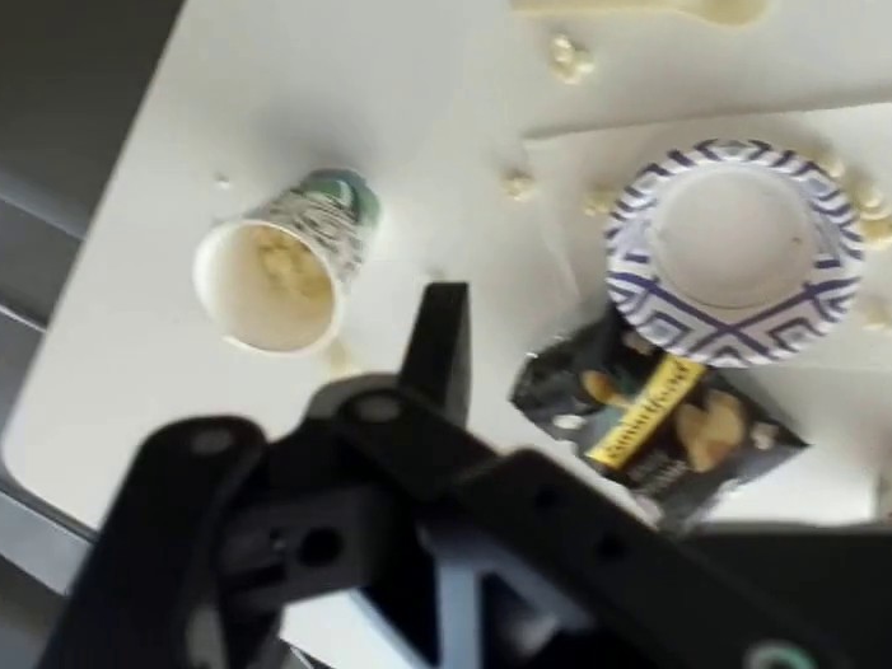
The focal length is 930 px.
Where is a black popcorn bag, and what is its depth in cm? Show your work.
Location: (678, 435)
Opposite edges: (561, 341), (737, 486)
Apparent size = sqrt((737 - 561)^2 + (486 - 341)^2) = 228 px
Physical size ≈ 14.9 cm
Depth = focal length * physical size / apparent size = 930 * 14.9 / 228 = 60.8 cm
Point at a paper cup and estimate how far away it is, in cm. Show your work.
Location: (276, 257)
Opposite edges: (211, 319), (375, 228)
Apparent size = sqrt((375 - 211)^2 + (319 - 228)^2) = 188 px
Physical size ≈ 11.3 cm
Depth = focal length * physical size / apparent size = 930 * 11.3 / 188 = 55.9 cm
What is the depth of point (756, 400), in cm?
62.5
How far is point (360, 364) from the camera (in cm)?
70.9
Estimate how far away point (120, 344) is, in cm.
74.9
